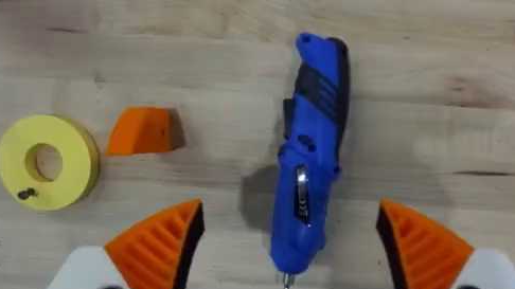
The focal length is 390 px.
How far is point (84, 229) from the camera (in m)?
0.382
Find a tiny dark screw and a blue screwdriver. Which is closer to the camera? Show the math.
Tiny dark screw: pixel (27, 195), depth ≈ 35.8 cm
Blue screwdriver: pixel (308, 159), depth ≈ 32.1 cm
Comparison: 32.1 < 35.8
Closer: blue screwdriver
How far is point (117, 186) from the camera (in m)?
0.376
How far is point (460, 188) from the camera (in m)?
0.364
